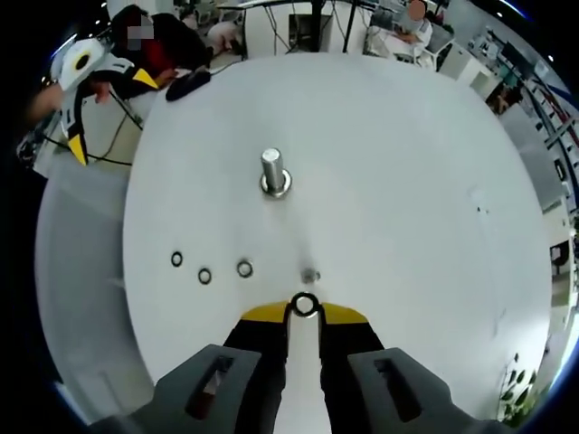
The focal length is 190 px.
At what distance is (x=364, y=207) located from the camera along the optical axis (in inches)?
8.65

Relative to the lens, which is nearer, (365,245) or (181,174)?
(365,245)

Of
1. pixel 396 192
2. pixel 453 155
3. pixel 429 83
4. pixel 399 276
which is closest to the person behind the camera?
pixel 399 276

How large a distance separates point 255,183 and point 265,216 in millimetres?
44

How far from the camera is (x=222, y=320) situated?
18.0 cm

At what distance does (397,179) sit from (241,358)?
0.859 ft

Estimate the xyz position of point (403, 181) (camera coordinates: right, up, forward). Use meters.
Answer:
(0.149, 0.056, 0.233)

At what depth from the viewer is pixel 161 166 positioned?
23.9cm

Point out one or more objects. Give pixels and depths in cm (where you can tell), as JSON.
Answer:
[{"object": "small washer", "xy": [306, 305]}, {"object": "large bolt", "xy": [272, 165], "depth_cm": 16.4}, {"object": "ring", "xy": [276, 190]}, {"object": "small bolt", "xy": [310, 274], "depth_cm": 19.6}]

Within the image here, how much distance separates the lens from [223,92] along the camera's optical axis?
289 millimetres

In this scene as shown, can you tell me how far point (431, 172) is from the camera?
0.787ft

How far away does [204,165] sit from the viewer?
237mm

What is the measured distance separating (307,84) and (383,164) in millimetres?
210

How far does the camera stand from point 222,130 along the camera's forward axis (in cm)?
25.6

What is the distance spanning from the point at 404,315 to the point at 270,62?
0.527 metres

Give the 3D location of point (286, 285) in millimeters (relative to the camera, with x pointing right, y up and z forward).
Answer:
(-10, -67, 193)

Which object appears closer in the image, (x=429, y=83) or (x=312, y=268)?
(x=312, y=268)
